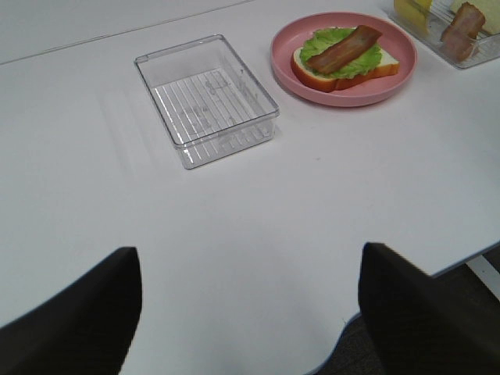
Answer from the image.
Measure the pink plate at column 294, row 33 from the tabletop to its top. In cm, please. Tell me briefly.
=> Its top is 3.0 centimetres up.
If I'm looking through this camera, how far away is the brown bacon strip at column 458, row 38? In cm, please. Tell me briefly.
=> It's about 55.4 centimetres away.
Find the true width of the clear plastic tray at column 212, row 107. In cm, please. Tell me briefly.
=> 13.7 centimetres or so.
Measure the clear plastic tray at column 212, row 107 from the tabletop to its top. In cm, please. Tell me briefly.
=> Its top is 4.6 centimetres up.
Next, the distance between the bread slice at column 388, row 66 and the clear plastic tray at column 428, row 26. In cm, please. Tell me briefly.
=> Approximately 12.1 centimetres.
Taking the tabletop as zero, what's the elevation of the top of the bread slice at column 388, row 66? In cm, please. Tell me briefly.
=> Its top is 2.5 centimetres up.
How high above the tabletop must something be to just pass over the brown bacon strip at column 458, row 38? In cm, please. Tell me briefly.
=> It reaches 8.5 centimetres.
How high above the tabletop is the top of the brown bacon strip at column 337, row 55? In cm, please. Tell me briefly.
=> It reaches 4.1 centimetres.
